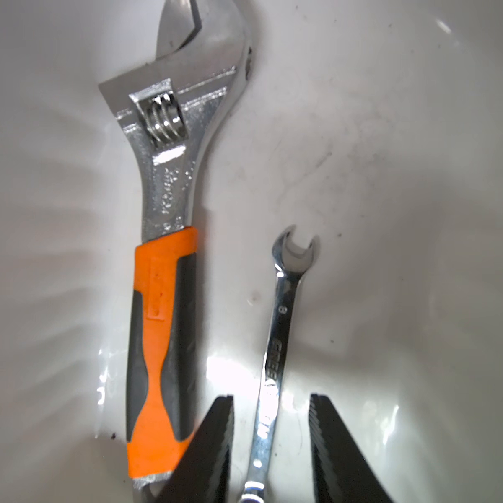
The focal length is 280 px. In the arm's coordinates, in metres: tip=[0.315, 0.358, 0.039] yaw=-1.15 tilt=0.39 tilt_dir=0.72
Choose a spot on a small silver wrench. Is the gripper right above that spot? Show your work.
Small silver wrench: at (279, 331)
Going straight down, the gripper lands at: (275, 375)
Offset right in the picture ≈ 0.001 m
Offset up in the picture ≈ 0.018 m
Picture right, in the arm's axes = (cos(yaw), sin(yaw)) = (cos(-1.15), sin(-1.15)) = (0.408, -0.913)
Picture up, in the arm's axes = (-sin(yaw), cos(yaw)) = (0.913, 0.408)
Move = offset right · picture right + offset up · picture up = 0.001 · (0.408, -0.913) + 0.018 · (0.913, 0.408) = (0.017, 0.006) m
Goal = tip + move = (0.315, 0.358) + (0.017, 0.006) = (0.332, 0.364) m
Distance to move = √(0.017² + 0.006²) = 0.018 m
Lined up (within 0.02 m)? 0.018 < 0.02, so yes
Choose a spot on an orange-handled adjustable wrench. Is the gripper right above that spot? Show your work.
Orange-handled adjustable wrench: at (166, 209)
Going straight down, the gripper lands at: (275, 375)
Offset right in the picture ≈ -0.042 m
Offset up in the picture ≈ 0.064 m
Picture right, in the arm's axes = (cos(yaw), sin(yaw)) = (cos(-1.15), sin(-1.15)) = (0.408, -0.913)
Picture up, in the arm's axes = (-sin(yaw), cos(yaw)) = (0.913, 0.408)
Move = offset right · picture right + offset up · picture up = -0.042 · (0.408, -0.913) + 0.064 · (0.913, 0.408) = (0.041, 0.064) m
Goal = tip + move = (0.315, 0.358) + (0.041, 0.064) = (0.356, 0.422) m
Distance to move = √(0.041² + 0.064²) = 0.076 m
Lined up (within 0.02 m)? 0.076 ≥ 0.02, so no
